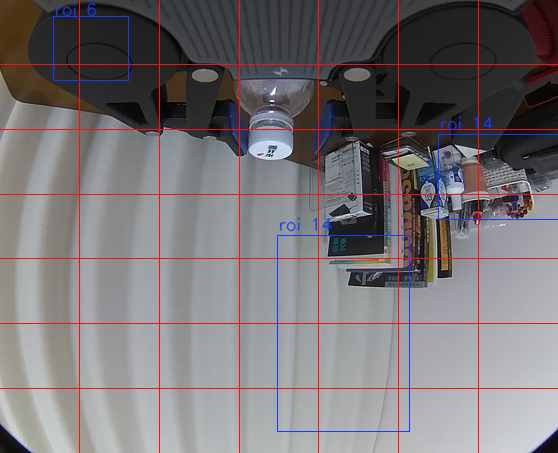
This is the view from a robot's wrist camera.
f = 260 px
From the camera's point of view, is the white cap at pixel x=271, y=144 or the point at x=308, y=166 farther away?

The point at x=308, y=166 sits farther back.

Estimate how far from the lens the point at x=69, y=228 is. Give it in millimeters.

Maybe 384 mm.

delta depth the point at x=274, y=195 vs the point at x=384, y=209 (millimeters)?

That's about 119 mm.

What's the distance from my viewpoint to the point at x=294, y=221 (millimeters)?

About 616 mm.

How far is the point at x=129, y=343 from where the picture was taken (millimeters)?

Estimated at 402 mm.

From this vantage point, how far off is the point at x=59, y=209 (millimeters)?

369 mm from the camera.

